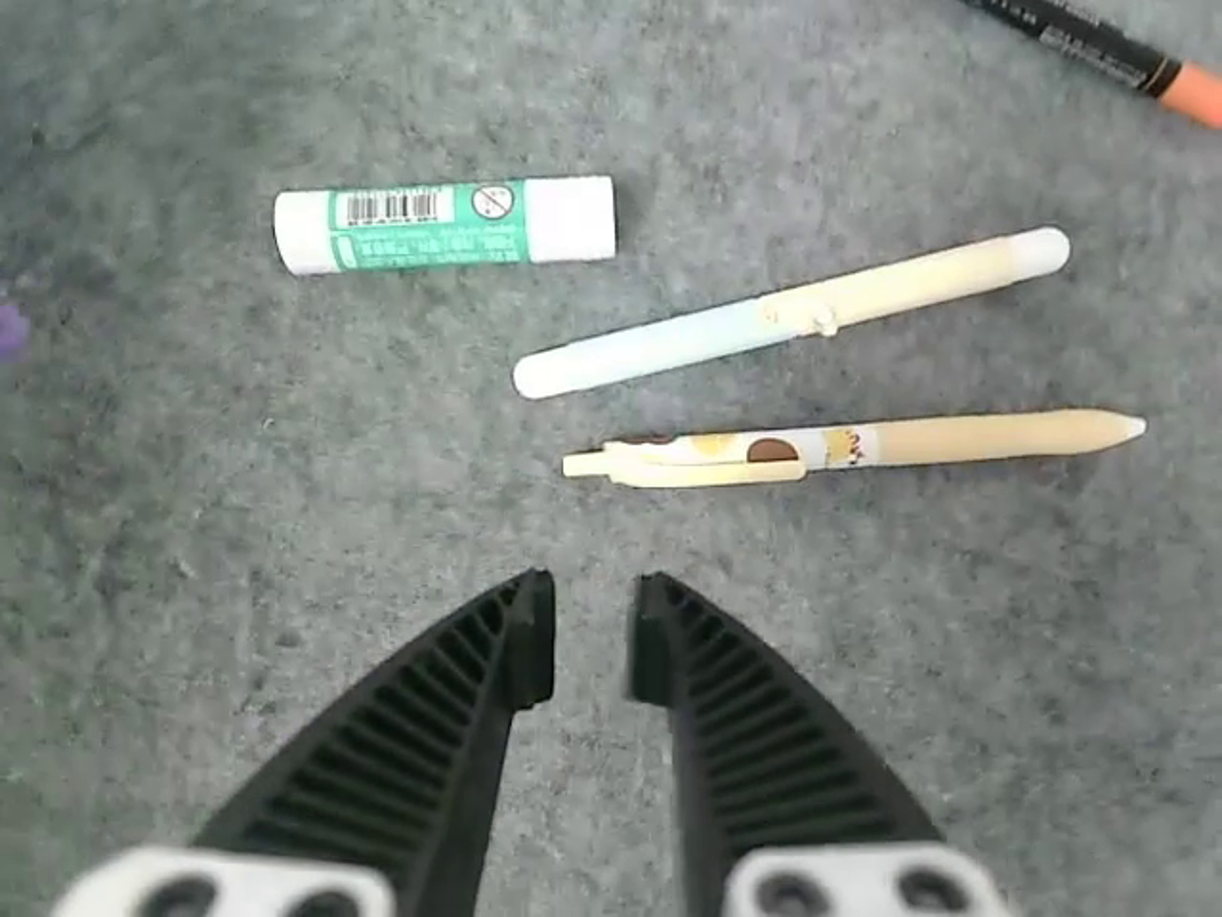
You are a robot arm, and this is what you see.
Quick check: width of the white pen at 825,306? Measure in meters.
0.01 meters

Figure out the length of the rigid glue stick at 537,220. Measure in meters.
0.08 meters

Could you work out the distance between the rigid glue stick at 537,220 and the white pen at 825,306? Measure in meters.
0.07 meters

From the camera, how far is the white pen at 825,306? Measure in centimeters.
22 centimeters

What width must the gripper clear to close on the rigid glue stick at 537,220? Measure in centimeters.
2 centimeters

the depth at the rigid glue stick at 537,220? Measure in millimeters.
214 millimeters

